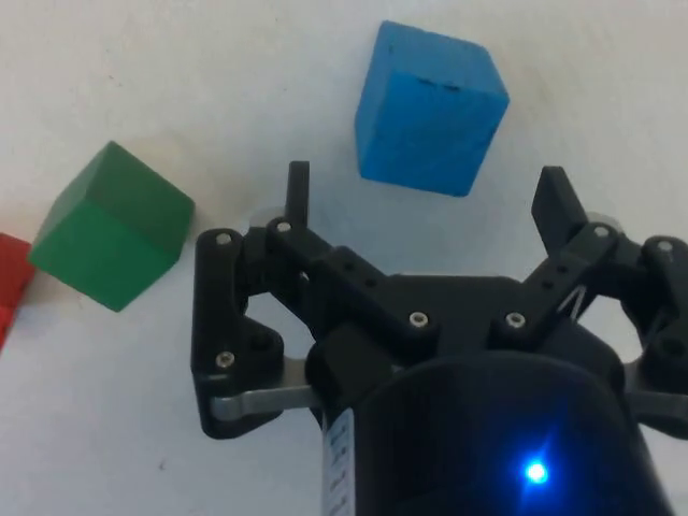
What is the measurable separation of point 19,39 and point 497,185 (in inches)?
9.19

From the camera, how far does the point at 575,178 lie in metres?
0.342

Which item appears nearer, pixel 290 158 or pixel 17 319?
pixel 290 158

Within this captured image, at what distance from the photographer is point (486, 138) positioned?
0.265 metres

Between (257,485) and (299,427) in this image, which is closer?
(299,427)

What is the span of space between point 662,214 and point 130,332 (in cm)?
31.5

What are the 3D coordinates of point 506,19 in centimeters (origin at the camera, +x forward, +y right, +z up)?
(28.7, 7.0, 10.9)

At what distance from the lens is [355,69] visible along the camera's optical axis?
0.977 feet

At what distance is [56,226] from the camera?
288 mm

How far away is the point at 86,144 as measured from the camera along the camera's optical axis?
31.7 cm

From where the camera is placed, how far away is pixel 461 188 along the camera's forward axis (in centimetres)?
28.1

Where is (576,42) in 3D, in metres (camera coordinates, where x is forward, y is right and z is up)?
(0.294, 0.103, 0.101)

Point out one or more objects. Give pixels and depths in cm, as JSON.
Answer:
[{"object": "green cube", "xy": [111, 227], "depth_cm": 28.8}, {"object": "blue cube", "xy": [430, 108], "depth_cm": 25.4}]

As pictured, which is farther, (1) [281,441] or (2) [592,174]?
(1) [281,441]

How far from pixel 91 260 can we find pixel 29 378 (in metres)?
0.171

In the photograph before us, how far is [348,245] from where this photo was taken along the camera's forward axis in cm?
36.4

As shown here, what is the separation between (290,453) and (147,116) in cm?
28.3

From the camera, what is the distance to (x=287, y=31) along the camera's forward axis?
11.24 inches
